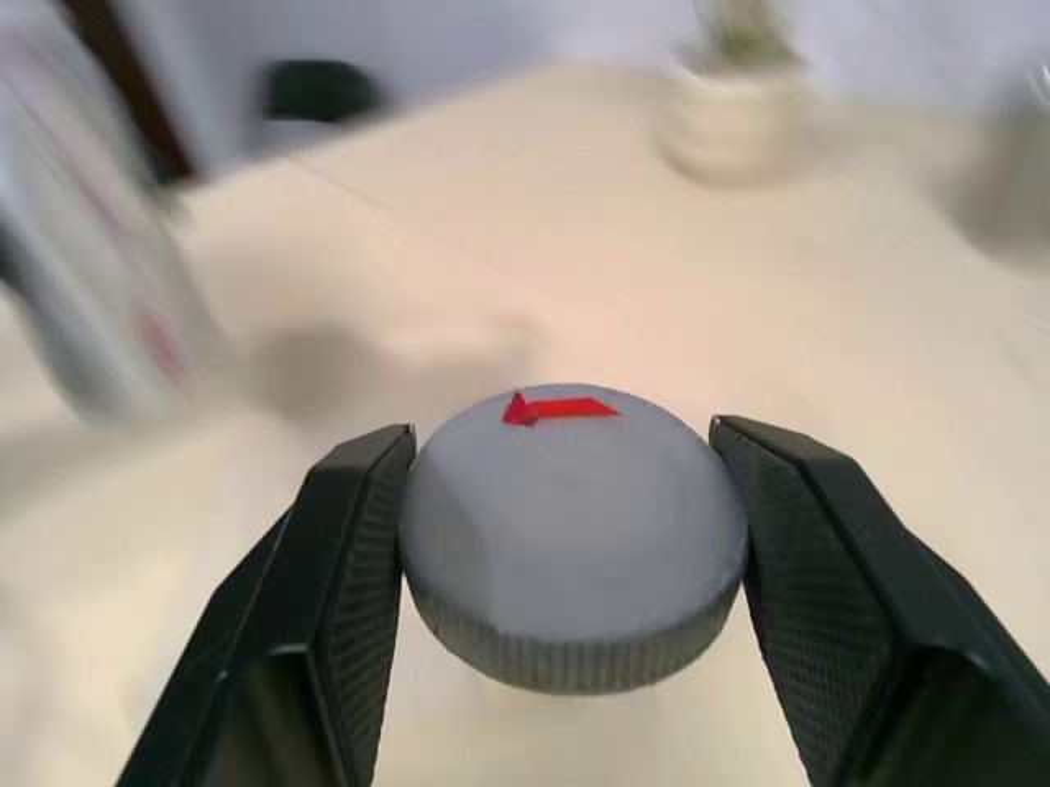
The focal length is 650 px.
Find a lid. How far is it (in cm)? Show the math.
Location: (571, 550)
Opposite edges: (401, 539), (745, 539)
Size in pixels = 745 − 401 = 344 px
Real size ≈ 4.4 cm
Depth = focal length × real size / size in pixels = 650 × 4.4 / 344 = 8.3 cm
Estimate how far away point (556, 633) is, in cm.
7.0
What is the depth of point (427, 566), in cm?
7.9
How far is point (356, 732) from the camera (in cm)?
6.6
